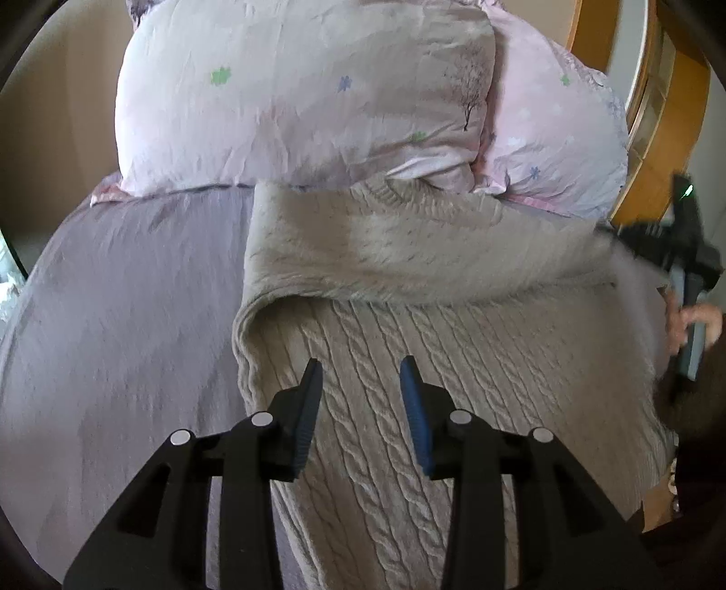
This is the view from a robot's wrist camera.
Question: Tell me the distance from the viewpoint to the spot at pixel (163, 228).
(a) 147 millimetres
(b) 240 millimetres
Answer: b

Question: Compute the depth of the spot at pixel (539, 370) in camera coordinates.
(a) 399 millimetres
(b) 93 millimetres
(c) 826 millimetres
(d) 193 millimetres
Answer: d

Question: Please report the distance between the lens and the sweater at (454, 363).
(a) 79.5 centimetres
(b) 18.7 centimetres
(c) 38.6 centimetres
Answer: b

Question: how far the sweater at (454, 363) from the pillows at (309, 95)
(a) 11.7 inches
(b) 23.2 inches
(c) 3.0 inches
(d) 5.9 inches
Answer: a

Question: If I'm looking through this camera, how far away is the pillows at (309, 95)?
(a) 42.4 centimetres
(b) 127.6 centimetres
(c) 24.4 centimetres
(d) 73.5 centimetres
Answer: c

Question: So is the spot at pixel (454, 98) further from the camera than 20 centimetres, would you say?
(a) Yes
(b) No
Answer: a

